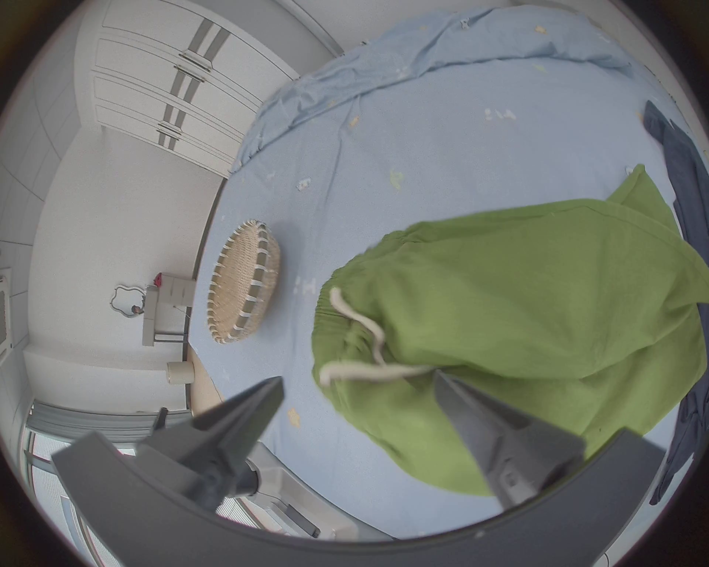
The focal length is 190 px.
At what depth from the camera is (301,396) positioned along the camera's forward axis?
0.29m

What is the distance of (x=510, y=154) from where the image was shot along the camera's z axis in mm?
174

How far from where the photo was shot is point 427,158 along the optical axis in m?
0.24

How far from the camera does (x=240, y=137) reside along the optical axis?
115.0cm

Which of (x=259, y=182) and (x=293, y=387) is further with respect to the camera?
(x=259, y=182)

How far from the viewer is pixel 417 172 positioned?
0.814 ft

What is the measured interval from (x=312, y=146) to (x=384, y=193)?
1.005ft

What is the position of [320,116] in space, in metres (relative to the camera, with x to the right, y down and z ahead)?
(-0.097, -0.500, 0.451)

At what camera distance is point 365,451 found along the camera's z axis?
0.700 ft

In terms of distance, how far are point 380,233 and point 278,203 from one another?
32.7 cm

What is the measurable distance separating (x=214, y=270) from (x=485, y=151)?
2.029ft

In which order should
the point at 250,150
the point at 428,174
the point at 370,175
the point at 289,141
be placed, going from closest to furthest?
the point at 428,174, the point at 370,175, the point at 289,141, the point at 250,150

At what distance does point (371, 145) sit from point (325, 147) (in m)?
0.14

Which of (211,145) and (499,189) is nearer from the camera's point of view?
(499,189)

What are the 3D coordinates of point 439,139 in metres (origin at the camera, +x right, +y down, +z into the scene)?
(0.133, -0.221, 0.234)

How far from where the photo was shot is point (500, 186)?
180 millimetres

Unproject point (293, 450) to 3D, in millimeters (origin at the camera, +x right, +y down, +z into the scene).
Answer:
(-115, 316, 282)

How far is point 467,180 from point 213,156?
2.17 metres

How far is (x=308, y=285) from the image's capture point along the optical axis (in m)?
0.32

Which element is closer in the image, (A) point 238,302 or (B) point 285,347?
(B) point 285,347

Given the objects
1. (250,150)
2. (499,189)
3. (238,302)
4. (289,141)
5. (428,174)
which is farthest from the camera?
(250,150)

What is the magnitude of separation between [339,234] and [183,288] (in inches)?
120.99

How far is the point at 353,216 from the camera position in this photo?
29.8cm
